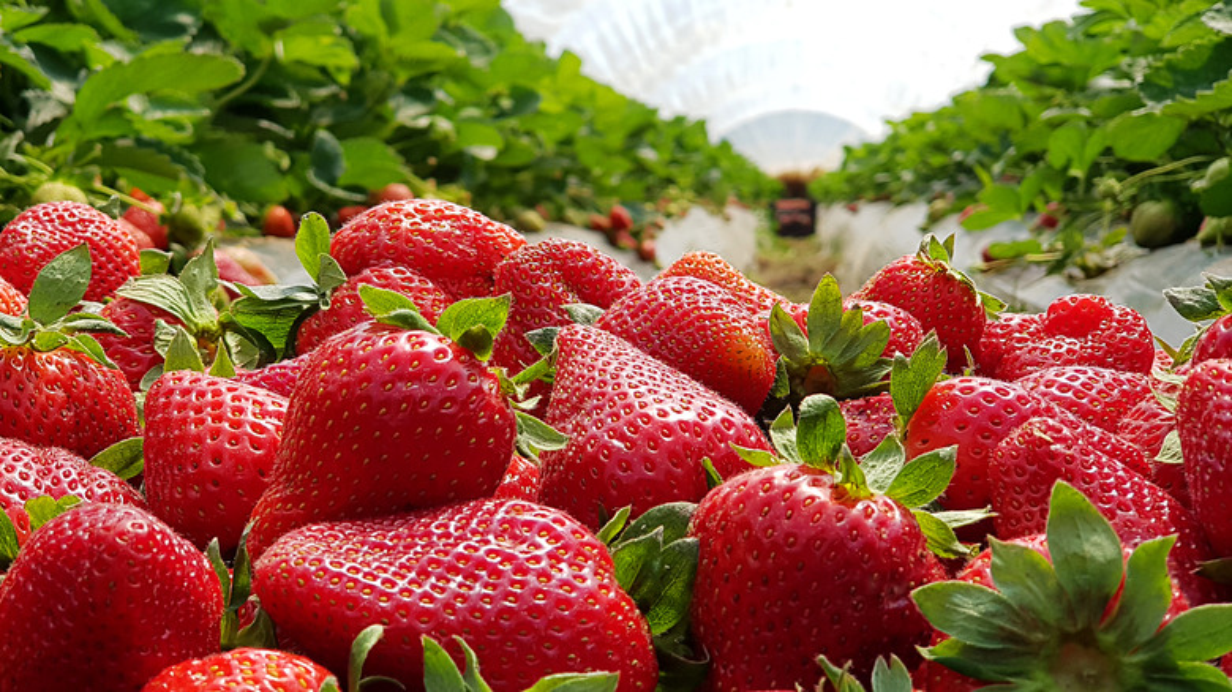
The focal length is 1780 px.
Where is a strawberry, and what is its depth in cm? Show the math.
Pixel: (809, 563)
Opposite edges: (730, 689), (897, 455)
Span in the image = √((897 - 730)² + (689 - 455)²) = 287 px
Physical span ≈ 4.4 cm
Depth = focal length · physical span / span in the image = 1780 · 4.4 / 287 = 27.3 cm
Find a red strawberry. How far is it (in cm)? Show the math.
Pixel: (384, 430)
Opposite edges: (255, 509), (498, 383)
Span in the image = √((498 - 255)² + (509 - 383)²) = 274 px
Physical span ≈ 4.5 cm
Depth = focal length · physical span / span in the image = 1780 · 4.5 / 274 = 29.2 cm
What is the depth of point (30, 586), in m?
0.27
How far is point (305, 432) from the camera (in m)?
0.29
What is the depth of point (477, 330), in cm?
29.0
